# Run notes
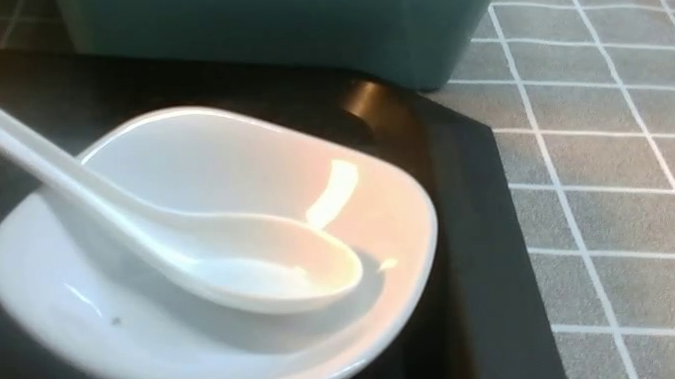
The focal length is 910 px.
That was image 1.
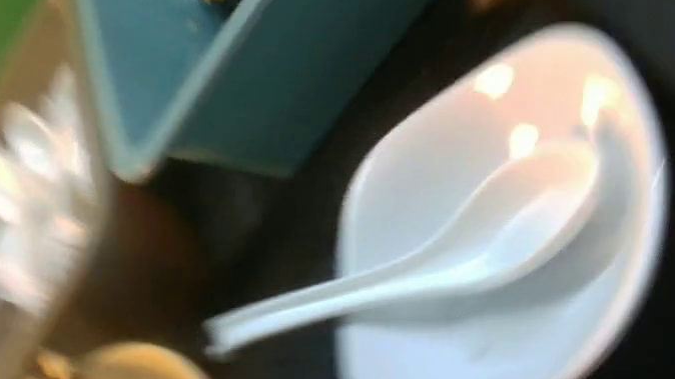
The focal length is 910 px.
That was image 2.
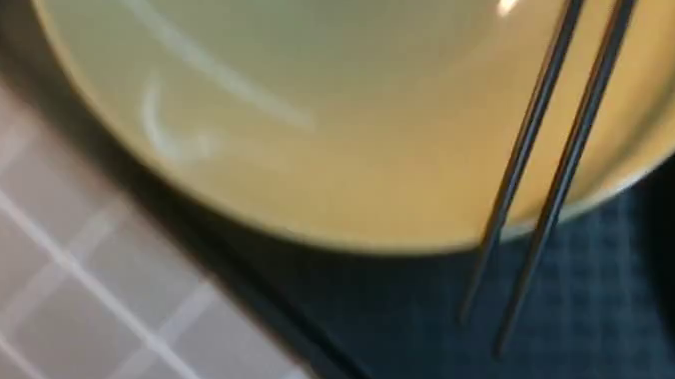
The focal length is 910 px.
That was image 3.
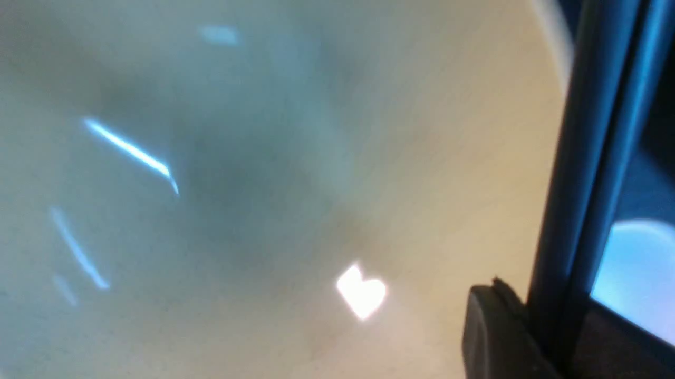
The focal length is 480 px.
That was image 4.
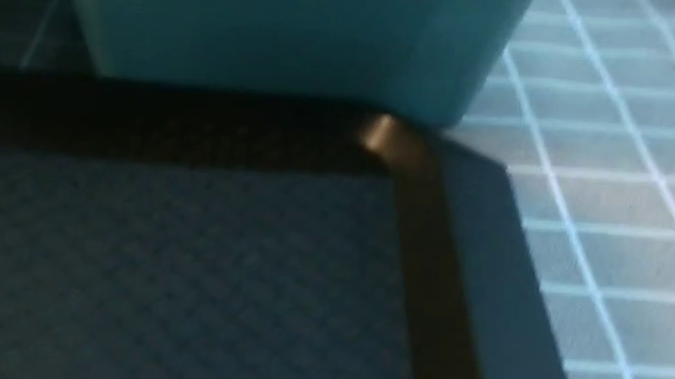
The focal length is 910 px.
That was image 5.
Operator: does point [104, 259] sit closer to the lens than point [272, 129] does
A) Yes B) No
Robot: A)
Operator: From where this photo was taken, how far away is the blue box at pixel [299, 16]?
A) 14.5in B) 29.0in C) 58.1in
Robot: A)
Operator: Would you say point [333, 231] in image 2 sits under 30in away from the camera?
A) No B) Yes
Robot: B)
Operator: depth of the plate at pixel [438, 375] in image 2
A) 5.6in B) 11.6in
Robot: B)
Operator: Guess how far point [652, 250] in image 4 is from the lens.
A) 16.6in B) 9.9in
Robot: B)
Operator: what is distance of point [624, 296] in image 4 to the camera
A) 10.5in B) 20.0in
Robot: A)
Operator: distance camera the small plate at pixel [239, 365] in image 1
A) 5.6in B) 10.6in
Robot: B)
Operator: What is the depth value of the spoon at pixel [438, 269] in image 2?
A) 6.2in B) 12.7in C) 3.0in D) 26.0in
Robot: B)
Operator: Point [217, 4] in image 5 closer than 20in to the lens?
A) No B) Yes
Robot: B)
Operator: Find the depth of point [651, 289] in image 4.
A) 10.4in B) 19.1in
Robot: A)
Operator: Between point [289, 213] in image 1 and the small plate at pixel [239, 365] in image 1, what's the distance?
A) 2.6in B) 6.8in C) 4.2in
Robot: A)
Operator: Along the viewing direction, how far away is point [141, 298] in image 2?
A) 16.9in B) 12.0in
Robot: A)
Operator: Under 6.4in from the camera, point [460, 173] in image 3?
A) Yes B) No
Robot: B)
